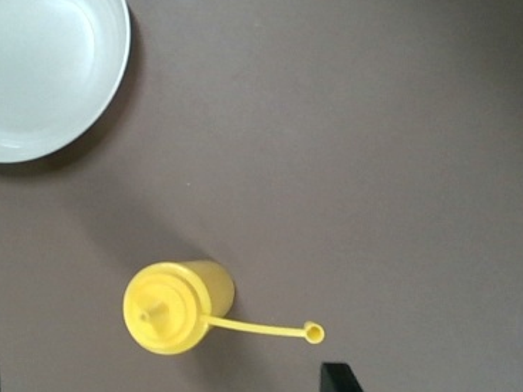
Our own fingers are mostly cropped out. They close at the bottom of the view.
**Distance of the yellow squeeze bottle from the gripper fingertips? Tell me briefly.**
I estimate 11.3 centimetres.

